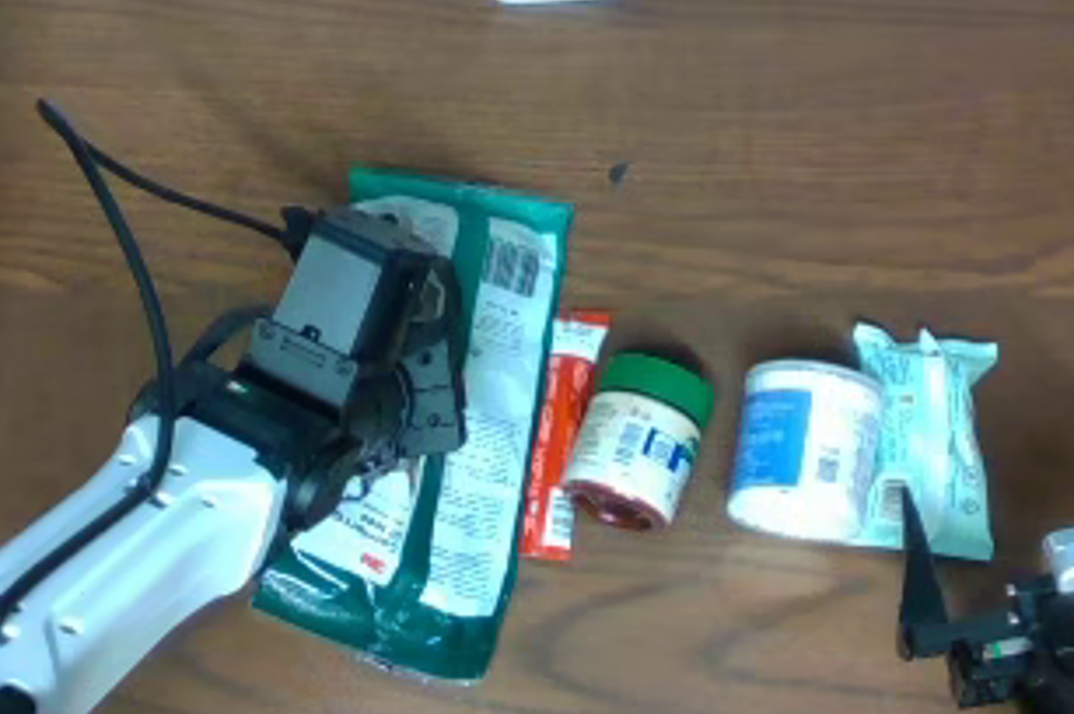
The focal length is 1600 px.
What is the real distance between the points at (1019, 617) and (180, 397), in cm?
37.4
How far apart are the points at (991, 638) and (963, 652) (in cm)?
1.3
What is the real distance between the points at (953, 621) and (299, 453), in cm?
30.2
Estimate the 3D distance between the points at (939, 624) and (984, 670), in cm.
2.7
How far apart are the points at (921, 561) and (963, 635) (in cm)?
4.2
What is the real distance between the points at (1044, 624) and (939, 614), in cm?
4.4
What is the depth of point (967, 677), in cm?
70.1
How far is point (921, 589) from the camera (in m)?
0.718
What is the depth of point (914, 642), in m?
0.714
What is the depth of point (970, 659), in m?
0.698
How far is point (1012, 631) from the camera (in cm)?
69.7
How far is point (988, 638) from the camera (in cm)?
69.8
